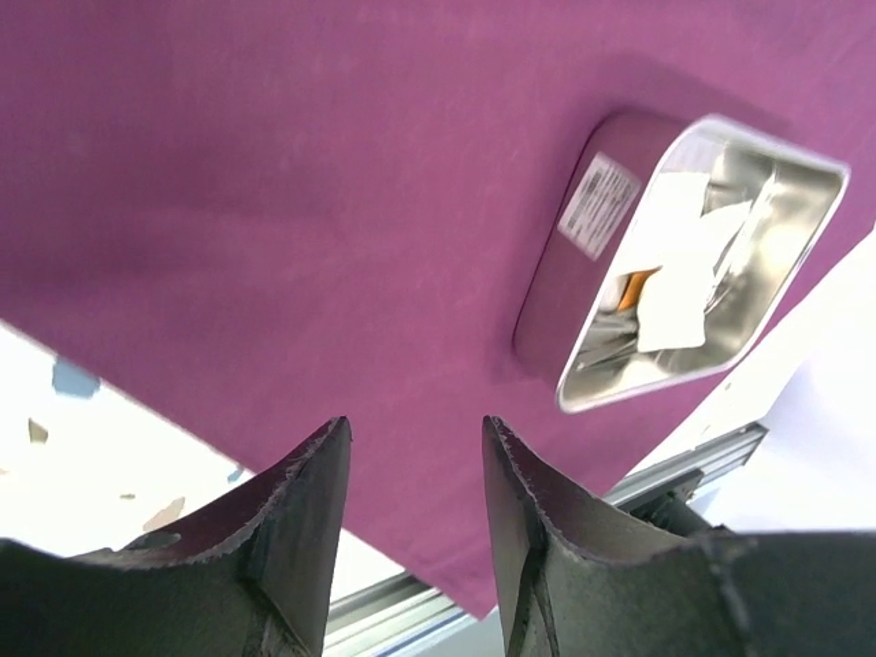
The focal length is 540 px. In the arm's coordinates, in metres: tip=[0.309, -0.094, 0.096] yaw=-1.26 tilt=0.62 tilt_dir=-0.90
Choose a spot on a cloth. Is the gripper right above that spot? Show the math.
Cloth: at (278, 208)
Going straight down, the gripper lands at: (301, 287)
Error right in the picture ≈ -0.003 m
Error up in the picture ≈ 0.033 m
Picture right, in the arm's axes = (cos(yaw), sin(yaw)) = (cos(-1.26), sin(-1.26)) = (0.306, -0.952)
Picture up, in the arm's axes = (-sin(yaw), cos(yaw)) = (0.952, 0.306)
Move = error right × picture right + error up × picture up = -0.003 × (0.306, -0.952) + 0.033 × (0.952, 0.306) = (0.030, 0.013) m
New position = tip + move = (0.309, -0.094) + (0.030, 0.013) = (0.339, -0.081) m
Distance to move = √(0.030² + 0.013²) = 0.033 m
Lined up (within 0.02 m)? 0.033 ≥ 0.02, so no
